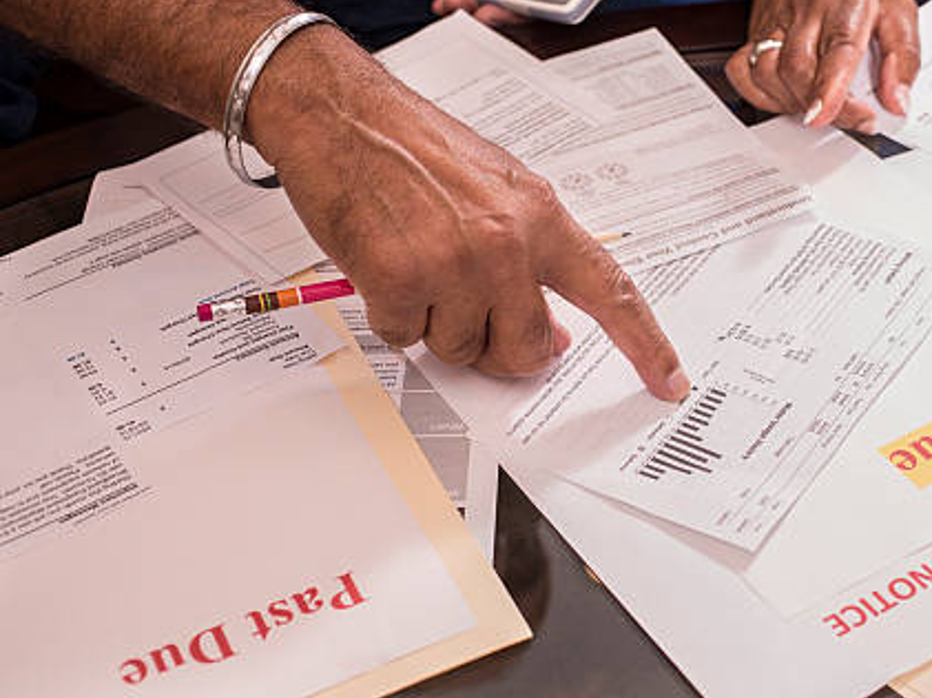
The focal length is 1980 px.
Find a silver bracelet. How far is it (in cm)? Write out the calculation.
Position in the image: (249, 87)
Edge pixels: (231, 169), (288, 16)
Apparent size = √((288 - 231)² + (169 - 16)²) = 163 px
Physical size ≈ 6.3 cm
Distance = focal length · physical size / apparent size = 1980 · 6.3 / 163 = 76.5 cm
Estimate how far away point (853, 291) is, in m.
0.769
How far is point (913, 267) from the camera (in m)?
0.779
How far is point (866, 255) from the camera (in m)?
0.787
